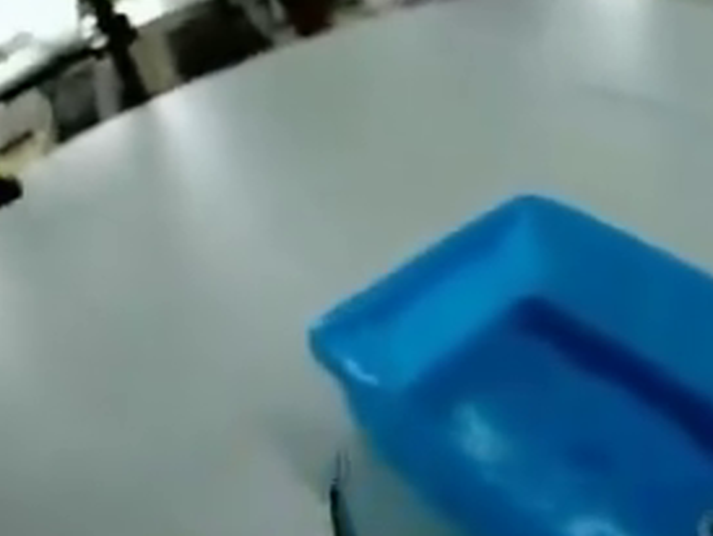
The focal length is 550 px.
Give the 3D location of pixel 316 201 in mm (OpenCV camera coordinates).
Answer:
(-28, -46, 377)

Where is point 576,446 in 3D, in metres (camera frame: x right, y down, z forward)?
(0.084, 0.066, 0.189)

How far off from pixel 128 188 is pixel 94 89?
1.728 m

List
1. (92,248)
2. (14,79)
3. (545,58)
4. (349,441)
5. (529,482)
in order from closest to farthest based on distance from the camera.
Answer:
(529,482), (349,441), (92,248), (545,58), (14,79)

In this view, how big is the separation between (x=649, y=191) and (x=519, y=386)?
0.190 meters

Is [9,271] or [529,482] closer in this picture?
[529,482]

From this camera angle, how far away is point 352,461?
207 mm

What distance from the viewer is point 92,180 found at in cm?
51.1

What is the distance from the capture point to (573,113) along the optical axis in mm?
430

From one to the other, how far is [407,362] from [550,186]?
0.613ft

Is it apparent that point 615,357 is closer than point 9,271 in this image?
Yes

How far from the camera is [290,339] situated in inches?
10.61

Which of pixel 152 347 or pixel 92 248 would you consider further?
pixel 92 248

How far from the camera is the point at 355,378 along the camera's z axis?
0.559 feet

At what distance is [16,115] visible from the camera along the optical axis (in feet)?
10.678

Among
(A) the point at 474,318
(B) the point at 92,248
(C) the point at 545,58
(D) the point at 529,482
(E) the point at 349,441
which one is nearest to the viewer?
(D) the point at 529,482

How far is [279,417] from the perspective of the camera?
0.231m

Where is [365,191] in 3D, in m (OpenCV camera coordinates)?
(0.006, -0.053, 0.375)

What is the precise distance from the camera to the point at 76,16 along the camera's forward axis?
612mm

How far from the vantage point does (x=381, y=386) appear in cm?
16.5

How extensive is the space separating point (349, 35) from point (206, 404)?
67.5 centimetres

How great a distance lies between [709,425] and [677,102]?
1.198 ft
